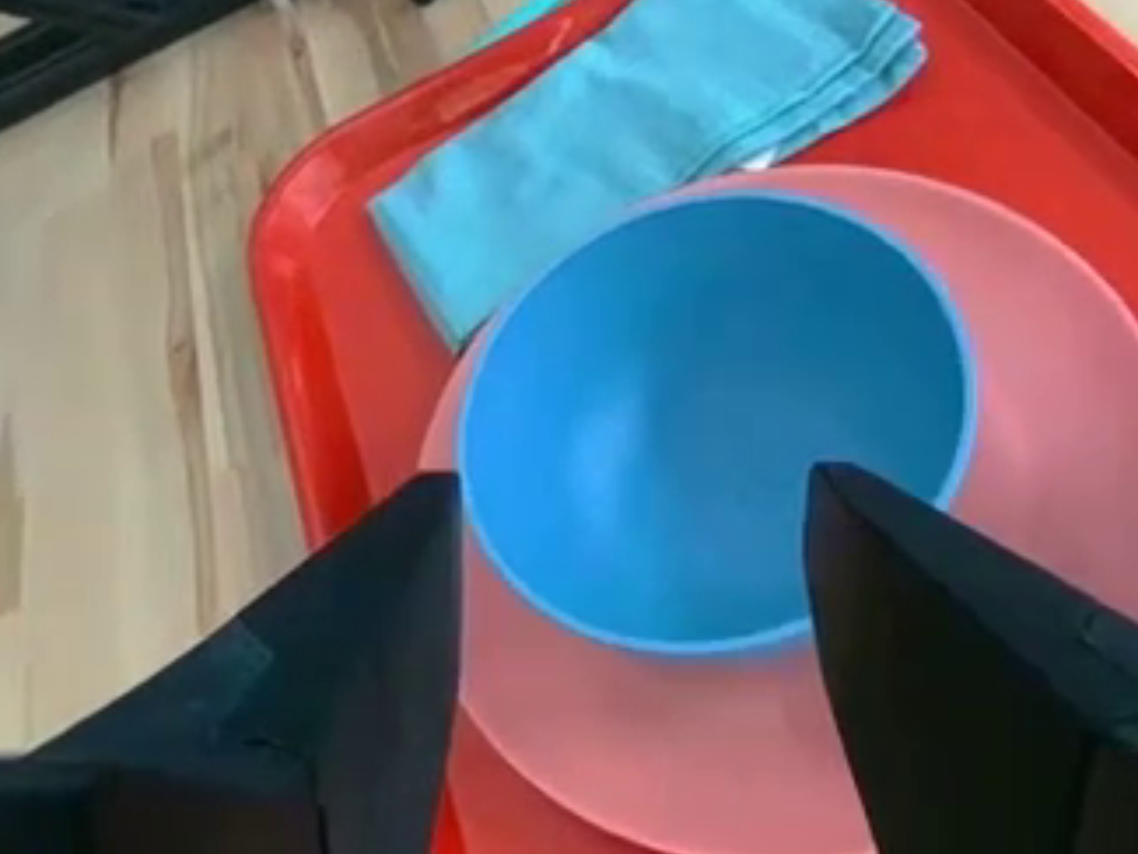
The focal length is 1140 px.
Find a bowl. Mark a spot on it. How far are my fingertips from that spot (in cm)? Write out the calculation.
Where the fingertips would meet: pixel (631, 510), depth ≈ 10.9 cm
Bowl: pixel (730, 351), depth ≈ 38.7 cm
Ahead = object depth - fingertip depth = 38.7 - 10.9 = 27.8 cm
Right of the fingertips ≈ 6.0 cm
Down from the fingertips ≈ -0.6 cm
Straight-line distance = sqrt(ahead^2 + right^2 + down^2) = sqrt(27.8^2 + 6.0^2 + (-0.6)^2) = 28.4 cm
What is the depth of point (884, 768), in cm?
8.7
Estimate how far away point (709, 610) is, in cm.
34.8
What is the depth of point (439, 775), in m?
0.091
